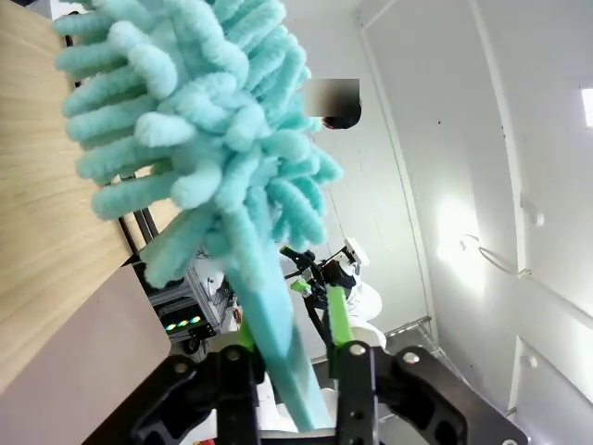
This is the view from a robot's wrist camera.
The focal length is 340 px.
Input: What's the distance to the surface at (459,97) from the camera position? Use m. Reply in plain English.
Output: Roughly 2.21 m.
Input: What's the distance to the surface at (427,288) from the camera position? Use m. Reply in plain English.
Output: Roughly 3.96 m.
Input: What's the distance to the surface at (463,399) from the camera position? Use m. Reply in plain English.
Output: Roughly 0.08 m.
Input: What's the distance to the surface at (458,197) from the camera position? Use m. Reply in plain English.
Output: Roughly 2.74 m.
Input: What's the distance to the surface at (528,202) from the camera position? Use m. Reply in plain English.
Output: Roughly 1.89 m.
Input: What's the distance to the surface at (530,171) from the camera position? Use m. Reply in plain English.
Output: Roughly 1.78 m.
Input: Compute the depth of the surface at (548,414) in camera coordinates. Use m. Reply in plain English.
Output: 2.03 m or so.
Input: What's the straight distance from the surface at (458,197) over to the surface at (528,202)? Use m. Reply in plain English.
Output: My estimate is 0.86 m.
